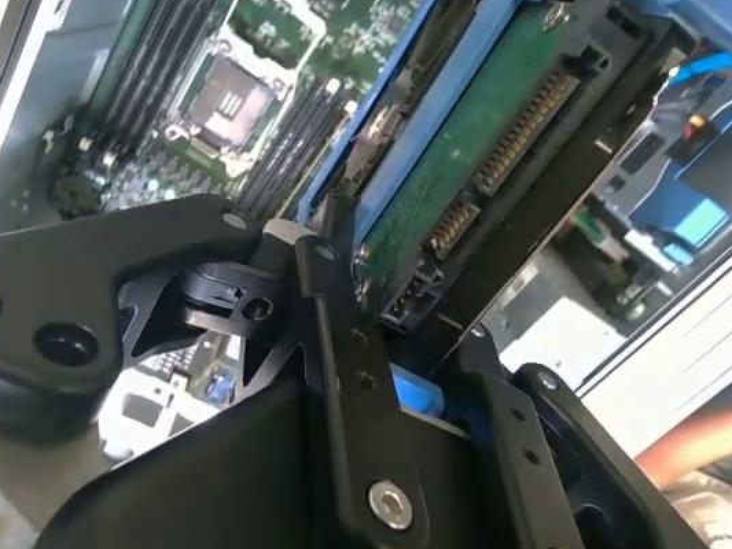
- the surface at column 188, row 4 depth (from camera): 39.9 cm
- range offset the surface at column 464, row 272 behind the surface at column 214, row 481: 4.6 cm
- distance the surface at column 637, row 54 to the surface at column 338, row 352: 7.2 cm
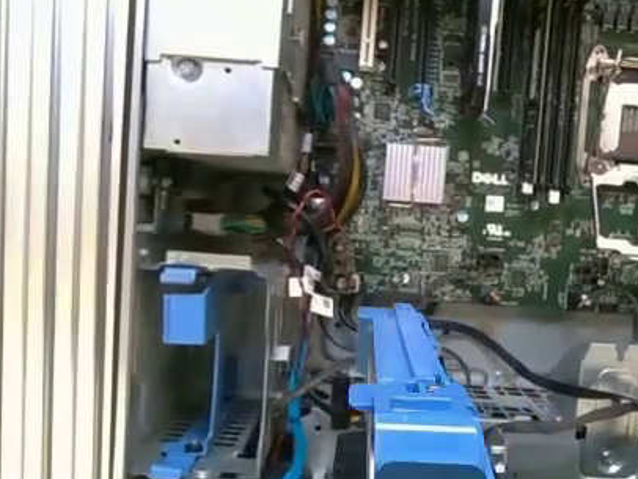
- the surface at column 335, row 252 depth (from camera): 45.6 cm
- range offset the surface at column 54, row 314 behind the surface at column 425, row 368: 36.2 cm
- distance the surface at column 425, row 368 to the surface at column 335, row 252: 30.3 cm
